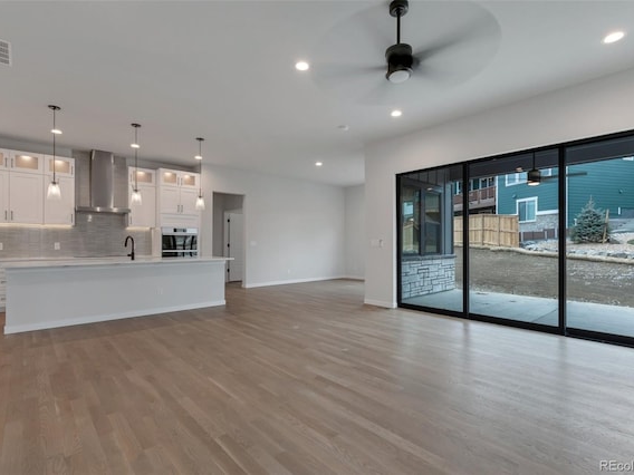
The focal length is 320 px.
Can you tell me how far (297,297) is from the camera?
692 centimetres

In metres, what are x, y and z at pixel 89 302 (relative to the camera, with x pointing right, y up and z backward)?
(-3.44, -0.99, -4.80)

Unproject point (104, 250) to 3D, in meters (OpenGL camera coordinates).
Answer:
(-4.48, -0.27, -6.67)

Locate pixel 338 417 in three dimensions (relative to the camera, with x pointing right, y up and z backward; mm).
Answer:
(149, -1239, -2189)

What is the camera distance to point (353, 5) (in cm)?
252

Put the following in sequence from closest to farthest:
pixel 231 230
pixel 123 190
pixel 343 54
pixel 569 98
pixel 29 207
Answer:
pixel 343 54 → pixel 569 98 → pixel 29 207 → pixel 123 190 → pixel 231 230

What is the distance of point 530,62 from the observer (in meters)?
3.33

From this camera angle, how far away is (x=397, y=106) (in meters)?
4.40

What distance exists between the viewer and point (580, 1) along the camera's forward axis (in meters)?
2.49

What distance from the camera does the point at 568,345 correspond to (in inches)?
146

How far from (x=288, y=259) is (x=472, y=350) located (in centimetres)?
641

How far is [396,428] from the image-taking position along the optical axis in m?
2.06

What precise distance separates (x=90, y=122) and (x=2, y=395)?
13.2 feet

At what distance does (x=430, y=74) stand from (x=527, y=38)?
113 cm

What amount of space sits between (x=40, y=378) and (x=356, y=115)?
4.74 meters

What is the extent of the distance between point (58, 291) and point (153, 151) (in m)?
3.27

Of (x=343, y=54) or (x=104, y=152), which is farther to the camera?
(x=104, y=152)

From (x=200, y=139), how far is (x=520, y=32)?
4.99 meters

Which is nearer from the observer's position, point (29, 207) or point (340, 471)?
point (340, 471)

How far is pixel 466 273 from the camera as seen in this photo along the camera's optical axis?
197 inches

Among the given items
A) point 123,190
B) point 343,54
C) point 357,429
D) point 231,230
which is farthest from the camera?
point 231,230

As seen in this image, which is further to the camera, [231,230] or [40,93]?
[231,230]

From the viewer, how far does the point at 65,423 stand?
211 cm
